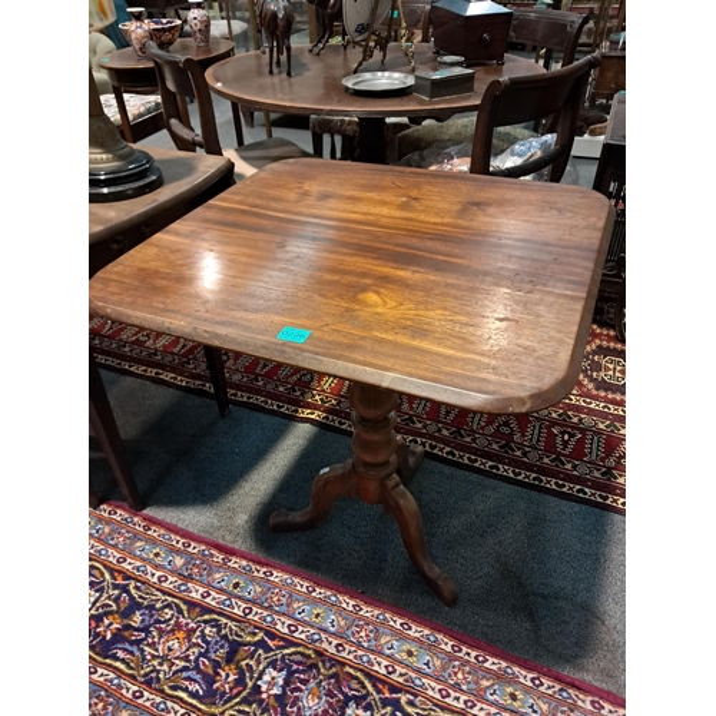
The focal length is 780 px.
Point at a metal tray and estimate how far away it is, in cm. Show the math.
Location: (378, 83)
Edges: (344, 83), (414, 82)
Size in pixels = √((414 - 344)² + (83 - 82)²) = 70 px
True size ≈ 26.2 cm
Distance from the camera = focal length × true size / size in pixels = 780 × 26.2 / 70 = 291.9 cm
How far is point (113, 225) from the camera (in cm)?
214.0
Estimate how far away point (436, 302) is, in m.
1.72
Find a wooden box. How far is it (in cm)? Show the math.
Location: (444, 83)
Edges: (413, 86), (474, 79)
Size in pixels = √((474 - 413)² + (86 - 79)²) = 61 px
True size ≈ 21.9 cm
Distance from the camera = focal length × true size / size in pixels = 780 × 21.9 / 61 = 280.0 cm
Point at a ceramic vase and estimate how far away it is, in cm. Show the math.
Location: (138, 30)
Edges: (135, 7), (141, 56)
Size in pixels = √((141 - 135)² + (56 - 7)²) = 49 px
True size ≈ 26.0 cm
Distance from the camera = focal length × true size / size in pixels = 780 × 26.0 / 49 = 413.9 cm
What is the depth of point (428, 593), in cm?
226.0
